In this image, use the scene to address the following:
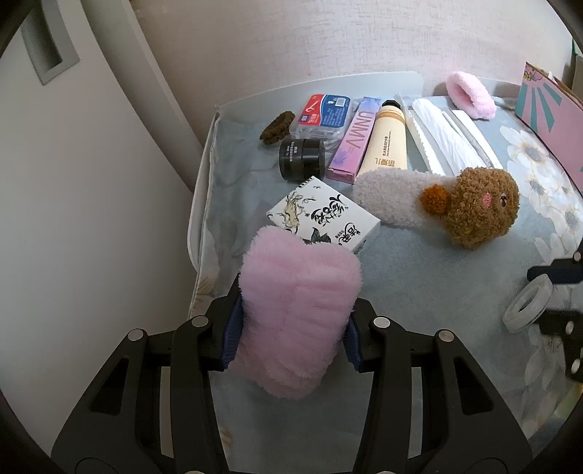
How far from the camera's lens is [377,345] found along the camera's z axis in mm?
66

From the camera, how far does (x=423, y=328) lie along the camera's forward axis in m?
0.105

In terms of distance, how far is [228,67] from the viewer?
0.618 ft

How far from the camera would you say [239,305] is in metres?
0.085

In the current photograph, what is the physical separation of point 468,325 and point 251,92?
292mm

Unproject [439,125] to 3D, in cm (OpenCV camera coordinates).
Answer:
(16.5, -11.8, 19.0)

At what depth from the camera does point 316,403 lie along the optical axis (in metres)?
0.096

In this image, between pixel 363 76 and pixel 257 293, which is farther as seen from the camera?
pixel 363 76

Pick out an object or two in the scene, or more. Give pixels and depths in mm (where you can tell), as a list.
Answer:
- white printed box (323, 217): 136 mm
- fluffy pink band (297, 310)
- grey floral bedcover (419, 310): 112 mm
- white cabinet (91, 182)
- brown plush bear (470, 206): 94 mm

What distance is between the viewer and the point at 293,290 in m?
0.082

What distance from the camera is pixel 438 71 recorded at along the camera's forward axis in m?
0.193

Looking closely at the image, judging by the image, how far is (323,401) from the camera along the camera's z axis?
0.096 meters

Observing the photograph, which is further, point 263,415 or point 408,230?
point 408,230

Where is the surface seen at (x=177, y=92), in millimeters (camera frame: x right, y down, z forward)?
(-131, -160, 196)

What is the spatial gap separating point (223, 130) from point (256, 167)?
3.09 inches

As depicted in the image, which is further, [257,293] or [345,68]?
[345,68]

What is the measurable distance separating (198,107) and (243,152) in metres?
0.087

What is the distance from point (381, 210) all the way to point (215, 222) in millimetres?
120
